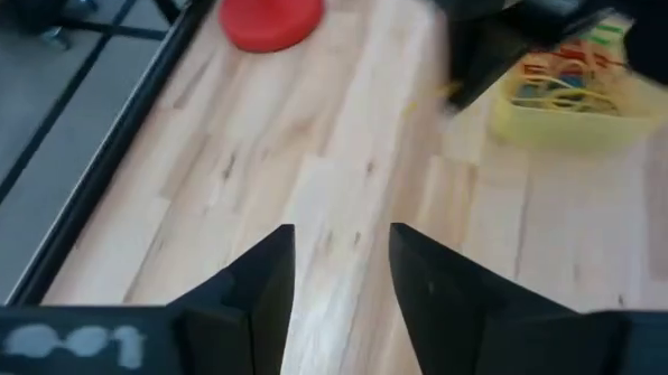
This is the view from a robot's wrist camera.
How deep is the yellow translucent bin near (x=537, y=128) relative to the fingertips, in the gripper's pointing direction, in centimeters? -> approx. 22.3 cm
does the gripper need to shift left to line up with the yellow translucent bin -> no
